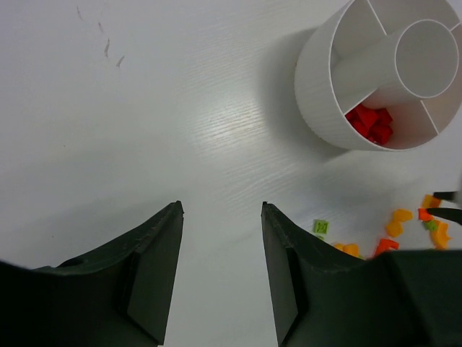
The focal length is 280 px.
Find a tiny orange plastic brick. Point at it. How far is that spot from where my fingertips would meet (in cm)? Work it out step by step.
Where the fingertips would meet: pixel (220, 209), depth ≈ 14.9 cm
Tiny orange plastic brick: pixel (401, 215), depth ≈ 36.6 cm
Ahead = object depth − fingertip depth = 36.6 − 14.9 = 21.7 cm
Right of the fingertips ≈ 22.6 cm
Down from the fingertips ≈ 3.5 cm
Straight-line distance = √(ahead² + right² + down²) = √(21.7² + 22.6² + 3.5²) = 31.5 cm
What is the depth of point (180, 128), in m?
0.303
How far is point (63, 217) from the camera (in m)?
0.286
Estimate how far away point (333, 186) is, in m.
0.349
